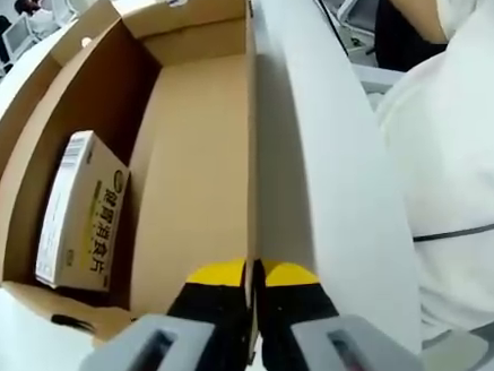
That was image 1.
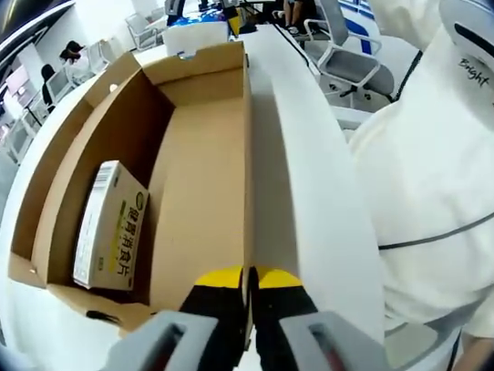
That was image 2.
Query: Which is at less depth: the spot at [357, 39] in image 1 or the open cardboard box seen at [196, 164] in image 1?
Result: The open cardboard box seen at [196, 164] in image 1.
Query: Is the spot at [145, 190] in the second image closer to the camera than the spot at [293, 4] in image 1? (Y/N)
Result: Y.
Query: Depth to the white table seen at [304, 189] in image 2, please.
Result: 0.200 m.
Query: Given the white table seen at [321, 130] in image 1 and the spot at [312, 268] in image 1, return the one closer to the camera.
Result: The spot at [312, 268] in image 1.
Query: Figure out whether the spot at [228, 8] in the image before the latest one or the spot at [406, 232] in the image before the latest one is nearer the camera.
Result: The spot at [406, 232] in the image before the latest one.
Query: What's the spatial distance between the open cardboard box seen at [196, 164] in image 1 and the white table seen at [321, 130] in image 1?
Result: 0.121 m.
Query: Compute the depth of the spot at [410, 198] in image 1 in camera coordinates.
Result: 0.184 m.
